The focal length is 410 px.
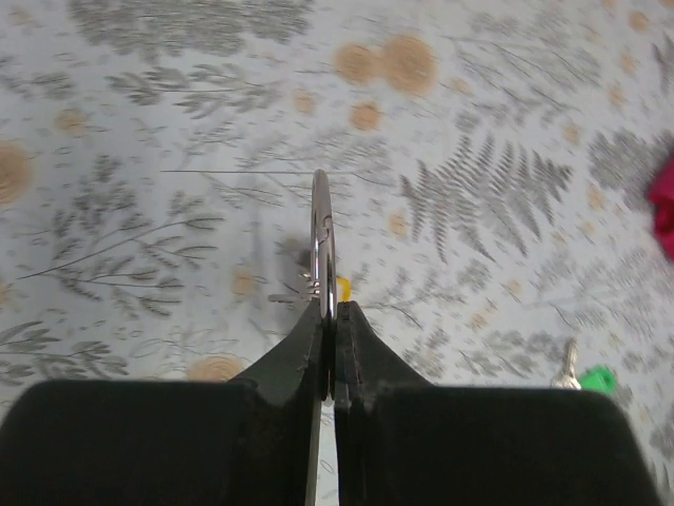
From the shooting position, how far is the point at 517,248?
32.0 centimetres

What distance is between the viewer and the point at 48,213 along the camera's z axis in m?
0.238

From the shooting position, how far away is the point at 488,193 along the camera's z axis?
31.6 cm

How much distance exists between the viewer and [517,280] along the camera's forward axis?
31.9 cm

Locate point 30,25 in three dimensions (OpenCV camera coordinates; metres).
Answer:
(-0.183, -0.138, 0.240)

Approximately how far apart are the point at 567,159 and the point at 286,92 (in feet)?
0.770

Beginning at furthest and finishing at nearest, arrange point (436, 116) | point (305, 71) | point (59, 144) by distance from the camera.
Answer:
point (436, 116) > point (305, 71) > point (59, 144)

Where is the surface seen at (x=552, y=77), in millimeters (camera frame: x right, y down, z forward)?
(177, -151, 338)

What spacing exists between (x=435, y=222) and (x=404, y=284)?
0.169ft

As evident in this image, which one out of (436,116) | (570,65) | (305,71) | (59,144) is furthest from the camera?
(570,65)

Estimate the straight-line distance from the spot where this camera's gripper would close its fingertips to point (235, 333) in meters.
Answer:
0.132

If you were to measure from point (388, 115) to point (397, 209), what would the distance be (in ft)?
0.226

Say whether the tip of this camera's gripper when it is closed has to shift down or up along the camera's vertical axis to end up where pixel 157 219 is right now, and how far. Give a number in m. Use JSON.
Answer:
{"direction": "up", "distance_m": 0.043}

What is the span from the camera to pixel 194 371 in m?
0.254

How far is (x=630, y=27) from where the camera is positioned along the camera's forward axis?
1.192ft

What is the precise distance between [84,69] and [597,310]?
413mm

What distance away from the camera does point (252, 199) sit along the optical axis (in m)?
0.269

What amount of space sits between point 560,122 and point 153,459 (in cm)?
38.8

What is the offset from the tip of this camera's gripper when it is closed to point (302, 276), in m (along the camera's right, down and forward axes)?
(-0.021, -0.007, 0.125)

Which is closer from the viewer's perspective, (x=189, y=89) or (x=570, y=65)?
(x=189, y=89)

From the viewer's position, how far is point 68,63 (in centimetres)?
24.4

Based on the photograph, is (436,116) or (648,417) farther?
(648,417)

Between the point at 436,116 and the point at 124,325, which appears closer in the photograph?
the point at 124,325

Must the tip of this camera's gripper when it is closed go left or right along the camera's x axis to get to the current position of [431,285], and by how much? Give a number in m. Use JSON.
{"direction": "right", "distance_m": 0.071}

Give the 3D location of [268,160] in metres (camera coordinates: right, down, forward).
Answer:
(-0.048, -0.065, 0.273)

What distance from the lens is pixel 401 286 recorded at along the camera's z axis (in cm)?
29.3

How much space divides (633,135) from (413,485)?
1.426 feet
